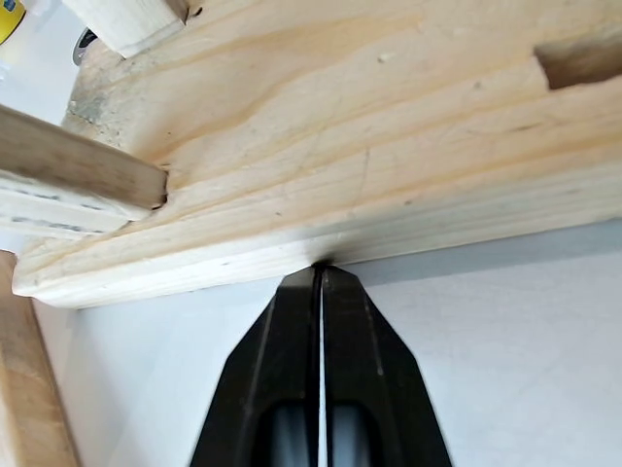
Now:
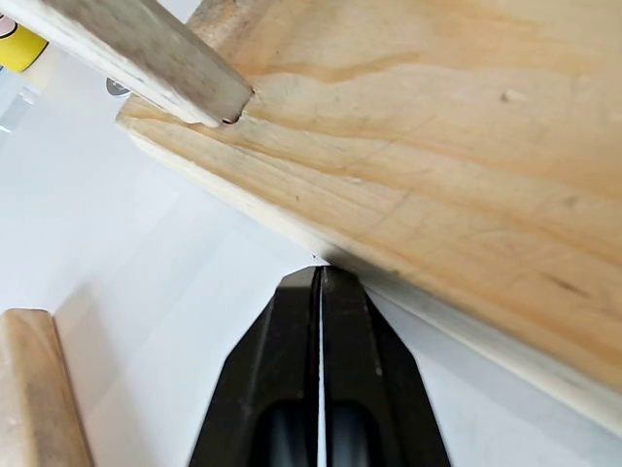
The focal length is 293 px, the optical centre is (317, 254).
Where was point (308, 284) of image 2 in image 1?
on the gripper
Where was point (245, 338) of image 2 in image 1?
on the gripper
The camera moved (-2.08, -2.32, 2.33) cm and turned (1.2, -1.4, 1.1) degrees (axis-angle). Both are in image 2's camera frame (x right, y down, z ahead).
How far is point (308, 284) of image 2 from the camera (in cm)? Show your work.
Match in image 1: it moves with the camera, so can't triangulate
Depth ≈ 7.6 cm
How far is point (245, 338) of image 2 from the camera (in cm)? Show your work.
Match in image 1: it moves with the camera, so can't triangulate
Depth ≈ 6.5 cm
